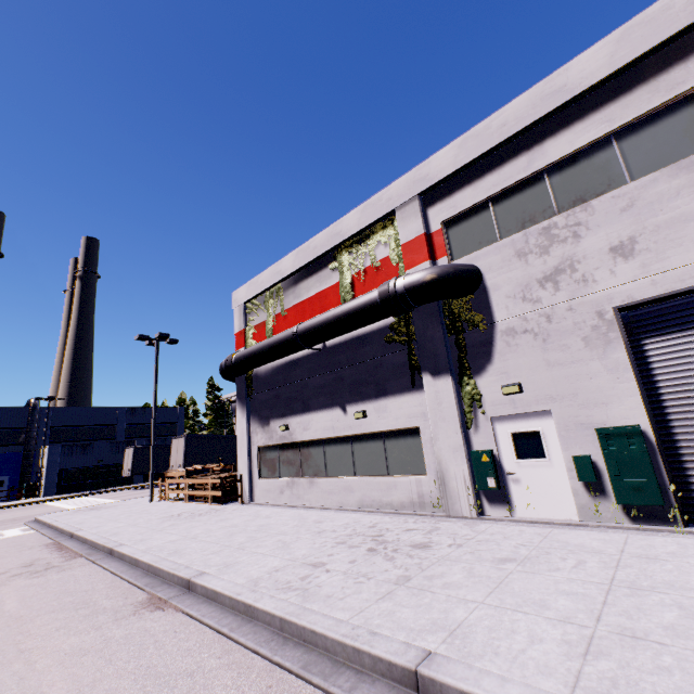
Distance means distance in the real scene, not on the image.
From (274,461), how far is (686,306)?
48.3ft

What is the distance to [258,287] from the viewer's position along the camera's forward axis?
17.8 metres

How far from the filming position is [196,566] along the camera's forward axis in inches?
287

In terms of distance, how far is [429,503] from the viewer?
1028 cm

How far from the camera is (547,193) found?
923cm

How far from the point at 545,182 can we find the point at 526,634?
993cm

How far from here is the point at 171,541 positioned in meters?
9.75

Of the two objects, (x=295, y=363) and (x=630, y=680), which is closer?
(x=630, y=680)

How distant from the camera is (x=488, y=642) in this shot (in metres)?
3.66

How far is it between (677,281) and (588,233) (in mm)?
2079

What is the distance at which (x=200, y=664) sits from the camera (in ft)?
14.1

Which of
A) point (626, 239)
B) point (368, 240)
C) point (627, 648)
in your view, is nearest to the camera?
point (627, 648)

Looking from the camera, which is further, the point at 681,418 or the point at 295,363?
the point at 295,363

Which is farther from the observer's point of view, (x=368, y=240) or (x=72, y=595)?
(x=368, y=240)

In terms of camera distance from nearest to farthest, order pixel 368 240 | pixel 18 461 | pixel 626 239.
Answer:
pixel 626 239 < pixel 368 240 < pixel 18 461

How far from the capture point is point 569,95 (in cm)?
879

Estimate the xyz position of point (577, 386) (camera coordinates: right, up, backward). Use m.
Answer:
(5.41, -0.93, -8.14)

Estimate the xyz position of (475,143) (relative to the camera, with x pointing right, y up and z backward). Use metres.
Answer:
(3.86, 6.11, -10.42)

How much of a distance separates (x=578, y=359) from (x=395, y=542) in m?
5.95

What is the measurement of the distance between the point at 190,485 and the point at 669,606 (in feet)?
73.2

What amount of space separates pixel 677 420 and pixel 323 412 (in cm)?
1026

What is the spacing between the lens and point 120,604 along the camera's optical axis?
6414 millimetres

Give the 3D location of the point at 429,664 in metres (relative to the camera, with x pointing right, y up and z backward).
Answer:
(0.81, -3.09, -3.38)
